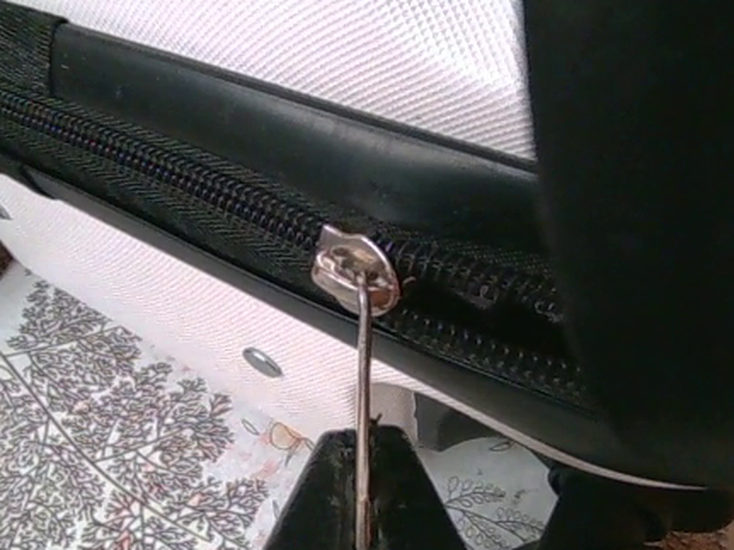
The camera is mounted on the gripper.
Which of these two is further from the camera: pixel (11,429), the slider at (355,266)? Pixel (11,429), it's more distant.
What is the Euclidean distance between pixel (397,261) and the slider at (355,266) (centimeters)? My estimate is 0.6 centimeters.
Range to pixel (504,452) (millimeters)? Looks like 204 millimeters.
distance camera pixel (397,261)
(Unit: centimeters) Estimated at 8.8 centimeters.
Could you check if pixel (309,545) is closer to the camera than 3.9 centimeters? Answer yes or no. No
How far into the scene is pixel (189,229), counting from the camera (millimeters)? Pixel (189,229) sits about 111 millimeters away.
